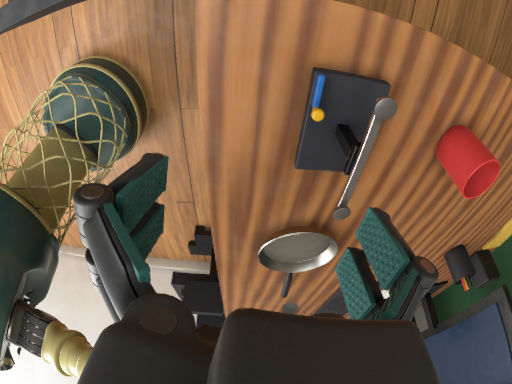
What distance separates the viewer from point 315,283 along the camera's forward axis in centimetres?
75.6

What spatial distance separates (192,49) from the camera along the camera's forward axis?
901mm

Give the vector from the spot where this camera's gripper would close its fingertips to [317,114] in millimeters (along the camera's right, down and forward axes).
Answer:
(69, -108, 137)

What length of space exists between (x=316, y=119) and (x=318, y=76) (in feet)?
0.17

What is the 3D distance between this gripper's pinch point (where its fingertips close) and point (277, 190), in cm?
30.0

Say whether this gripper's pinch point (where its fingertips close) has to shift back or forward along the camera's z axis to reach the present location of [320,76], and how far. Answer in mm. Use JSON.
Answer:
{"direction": "forward", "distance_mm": 120}

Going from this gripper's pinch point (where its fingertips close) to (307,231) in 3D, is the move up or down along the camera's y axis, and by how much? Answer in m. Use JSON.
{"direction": "down", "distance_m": 0.065}

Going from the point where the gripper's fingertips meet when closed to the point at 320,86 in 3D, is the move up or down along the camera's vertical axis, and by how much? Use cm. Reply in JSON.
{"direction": "up", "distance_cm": 14.2}

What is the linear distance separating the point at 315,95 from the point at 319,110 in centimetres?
2.1

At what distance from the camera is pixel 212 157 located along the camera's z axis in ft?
1.24

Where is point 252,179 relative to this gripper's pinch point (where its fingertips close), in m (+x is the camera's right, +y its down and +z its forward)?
(-0.010, -0.037, 0.277)

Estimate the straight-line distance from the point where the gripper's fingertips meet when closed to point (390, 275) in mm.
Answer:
74

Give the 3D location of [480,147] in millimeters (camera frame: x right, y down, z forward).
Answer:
(360, -71, 267)

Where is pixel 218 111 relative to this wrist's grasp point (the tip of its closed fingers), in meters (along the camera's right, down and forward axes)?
(-0.055, -0.127, 0.184)

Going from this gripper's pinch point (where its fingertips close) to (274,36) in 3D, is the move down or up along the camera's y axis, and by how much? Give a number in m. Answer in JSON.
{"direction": "up", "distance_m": 0.199}

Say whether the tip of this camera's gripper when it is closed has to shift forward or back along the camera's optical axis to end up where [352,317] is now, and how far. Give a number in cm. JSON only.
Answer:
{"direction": "back", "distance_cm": 2.4}

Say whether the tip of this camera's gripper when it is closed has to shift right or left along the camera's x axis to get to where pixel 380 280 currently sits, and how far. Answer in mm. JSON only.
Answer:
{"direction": "right", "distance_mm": 56}

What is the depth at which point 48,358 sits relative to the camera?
332 mm

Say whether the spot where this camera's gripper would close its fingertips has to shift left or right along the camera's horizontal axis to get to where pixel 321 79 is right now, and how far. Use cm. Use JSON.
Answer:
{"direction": "right", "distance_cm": 7.3}
